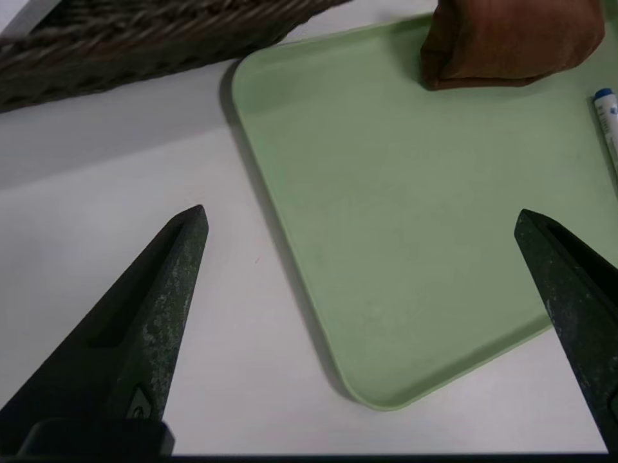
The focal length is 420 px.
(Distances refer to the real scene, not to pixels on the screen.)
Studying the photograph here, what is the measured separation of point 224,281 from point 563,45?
302 mm

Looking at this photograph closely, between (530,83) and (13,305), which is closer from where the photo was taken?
(13,305)

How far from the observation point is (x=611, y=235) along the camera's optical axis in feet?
1.119

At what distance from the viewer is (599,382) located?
0.084 meters

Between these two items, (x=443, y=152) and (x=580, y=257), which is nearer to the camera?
(x=580, y=257)

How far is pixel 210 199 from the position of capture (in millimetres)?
286

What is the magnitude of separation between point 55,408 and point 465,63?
0.312 meters

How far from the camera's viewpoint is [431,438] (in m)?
0.282

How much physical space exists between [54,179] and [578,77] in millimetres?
436

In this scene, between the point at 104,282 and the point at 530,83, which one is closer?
the point at 104,282

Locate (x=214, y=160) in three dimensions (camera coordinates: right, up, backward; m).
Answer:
(-0.065, 0.049, -0.292)

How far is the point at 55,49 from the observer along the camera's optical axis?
18.3cm

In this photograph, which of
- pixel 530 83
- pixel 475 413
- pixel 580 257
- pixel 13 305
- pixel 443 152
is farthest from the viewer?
pixel 530 83

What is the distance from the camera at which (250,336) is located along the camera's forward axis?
0.274m

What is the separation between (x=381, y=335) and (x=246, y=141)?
16.7cm

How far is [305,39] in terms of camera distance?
0.315m

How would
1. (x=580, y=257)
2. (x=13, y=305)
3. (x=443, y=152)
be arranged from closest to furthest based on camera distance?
1. (x=580, y=257)
2. (x=13, y=305)
3. (x=443, y=152)

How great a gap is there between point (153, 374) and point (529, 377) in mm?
307

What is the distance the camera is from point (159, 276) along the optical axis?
0.307ft

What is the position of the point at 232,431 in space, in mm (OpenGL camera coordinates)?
(-48, -126, -261)

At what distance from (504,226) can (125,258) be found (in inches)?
10.96

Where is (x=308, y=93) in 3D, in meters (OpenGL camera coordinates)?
(0.000, 0.104, -0.313)

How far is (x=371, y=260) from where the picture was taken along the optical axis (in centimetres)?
29.7
